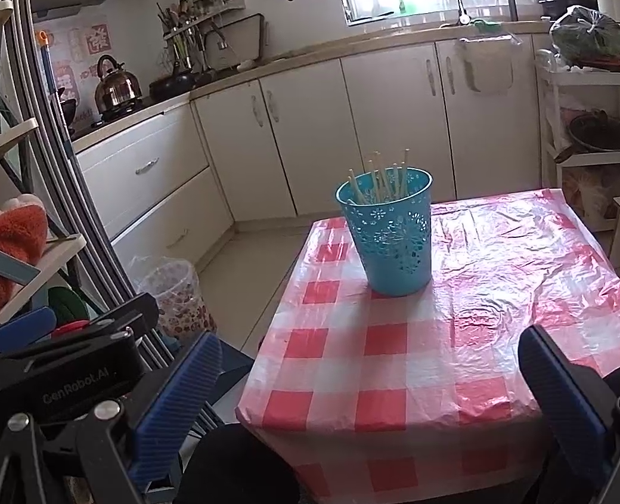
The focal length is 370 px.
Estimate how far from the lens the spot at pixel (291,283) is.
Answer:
61.9cm
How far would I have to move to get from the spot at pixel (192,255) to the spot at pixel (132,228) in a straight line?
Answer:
36.6cm
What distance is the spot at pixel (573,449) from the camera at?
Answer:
6.7cm
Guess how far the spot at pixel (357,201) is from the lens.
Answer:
53.4cm
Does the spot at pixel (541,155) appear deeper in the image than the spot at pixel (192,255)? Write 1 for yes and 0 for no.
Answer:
0
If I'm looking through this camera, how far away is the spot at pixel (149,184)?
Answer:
136.9cm
